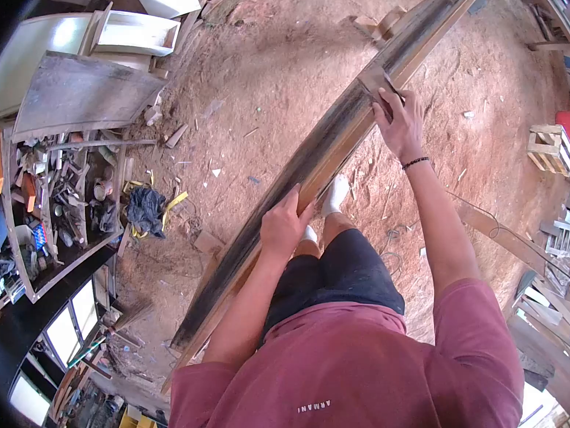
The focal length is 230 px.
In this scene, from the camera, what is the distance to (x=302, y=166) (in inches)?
20.77

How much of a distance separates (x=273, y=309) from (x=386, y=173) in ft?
3.372

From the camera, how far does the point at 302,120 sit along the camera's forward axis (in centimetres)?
113.7

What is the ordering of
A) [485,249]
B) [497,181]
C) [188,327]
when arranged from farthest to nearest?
[485,249] > [497,181] > [188,327]

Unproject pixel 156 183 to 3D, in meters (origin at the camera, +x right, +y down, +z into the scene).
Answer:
(-0.840, -0.201, 1.283)

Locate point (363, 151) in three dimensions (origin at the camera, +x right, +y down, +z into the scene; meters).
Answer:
(0.439, -0.357, 1.196)

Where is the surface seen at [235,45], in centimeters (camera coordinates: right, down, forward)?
(-30.9, -97.7, 101.5)

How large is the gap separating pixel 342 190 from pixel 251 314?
3.158ft

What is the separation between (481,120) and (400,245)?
3.723ft

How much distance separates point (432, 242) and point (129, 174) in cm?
159.9

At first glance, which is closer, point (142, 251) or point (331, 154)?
point (331, 154)

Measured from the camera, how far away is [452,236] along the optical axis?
0.315 meters

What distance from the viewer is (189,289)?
1515 mm

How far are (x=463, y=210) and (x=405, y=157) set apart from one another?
4.148 feet

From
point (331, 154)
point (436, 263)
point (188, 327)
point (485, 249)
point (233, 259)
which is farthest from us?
point (485, 249)

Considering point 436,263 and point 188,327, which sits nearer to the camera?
point 436,263

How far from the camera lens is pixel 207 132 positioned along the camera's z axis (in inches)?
46.23

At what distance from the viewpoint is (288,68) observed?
3.499 feet

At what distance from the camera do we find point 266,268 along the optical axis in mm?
437

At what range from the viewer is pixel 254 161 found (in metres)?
1.242

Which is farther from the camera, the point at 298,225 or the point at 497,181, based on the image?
the point at 497,181

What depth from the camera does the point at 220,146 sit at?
1210 mm

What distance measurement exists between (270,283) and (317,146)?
326 millimetres
